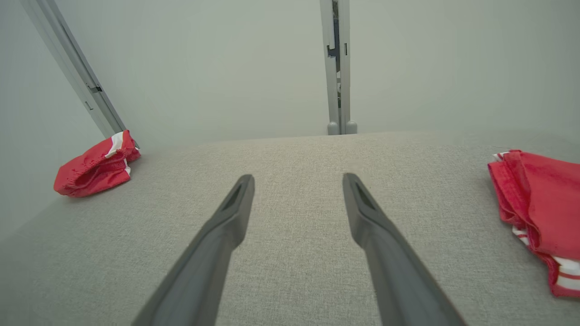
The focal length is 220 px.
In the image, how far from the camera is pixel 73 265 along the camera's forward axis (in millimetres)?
303

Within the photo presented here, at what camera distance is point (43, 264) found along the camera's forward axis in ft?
1.03

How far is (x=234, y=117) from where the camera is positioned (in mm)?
920

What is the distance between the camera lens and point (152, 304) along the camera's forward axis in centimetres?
5.3

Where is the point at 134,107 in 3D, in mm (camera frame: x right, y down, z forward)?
(-691, -245, 981)

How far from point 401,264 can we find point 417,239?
219mm

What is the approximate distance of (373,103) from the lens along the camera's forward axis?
0.78 meters

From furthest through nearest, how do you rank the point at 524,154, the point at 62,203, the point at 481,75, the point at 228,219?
1. the point at 481,75
2. the point at 62,203
3. the point at 524,154
4. the point at 228,219

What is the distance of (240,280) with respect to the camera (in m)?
0.24

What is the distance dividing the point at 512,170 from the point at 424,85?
0.53 meters

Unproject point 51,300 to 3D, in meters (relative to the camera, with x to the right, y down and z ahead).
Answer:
(-0.307, 0.180, 0.268)

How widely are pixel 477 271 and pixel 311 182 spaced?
0.22 metres

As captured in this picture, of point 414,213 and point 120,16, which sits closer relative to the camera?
point 414,213

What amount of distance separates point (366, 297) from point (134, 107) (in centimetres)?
114.9

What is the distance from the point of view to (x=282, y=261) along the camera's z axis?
25.2 cm

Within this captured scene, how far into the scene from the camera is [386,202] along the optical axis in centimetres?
29.7

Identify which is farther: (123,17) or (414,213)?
(123,17)

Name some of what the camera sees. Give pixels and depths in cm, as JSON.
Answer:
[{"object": "crumpled red garment", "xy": [93, 165], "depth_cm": 42.7}]
